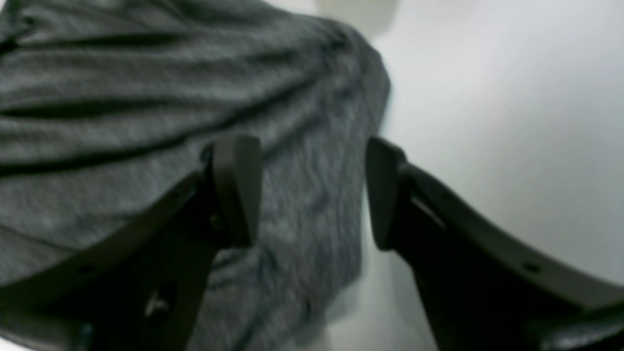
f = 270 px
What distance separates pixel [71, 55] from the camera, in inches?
Around 6.6 in

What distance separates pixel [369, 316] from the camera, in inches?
Around 6.9 in

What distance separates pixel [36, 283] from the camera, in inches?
Around 1.9 in

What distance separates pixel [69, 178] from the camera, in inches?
Around 6.3 in

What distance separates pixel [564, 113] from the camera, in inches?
Around 8.8 in

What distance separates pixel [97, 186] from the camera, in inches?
Around 6.3 in

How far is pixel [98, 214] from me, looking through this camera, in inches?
Around 6.1 in

